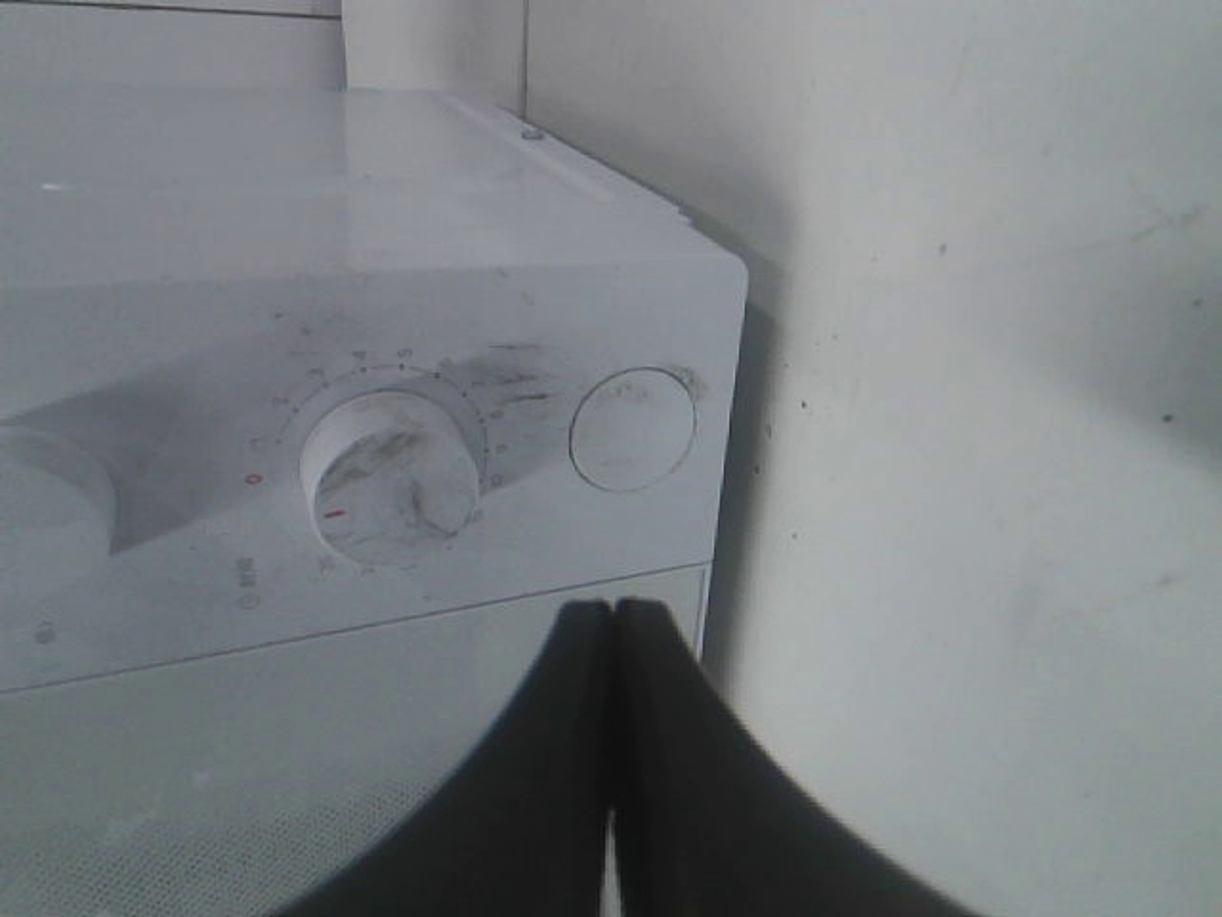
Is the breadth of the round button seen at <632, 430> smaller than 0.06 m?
Yep
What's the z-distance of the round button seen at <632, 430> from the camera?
Approx. 24.5 cm
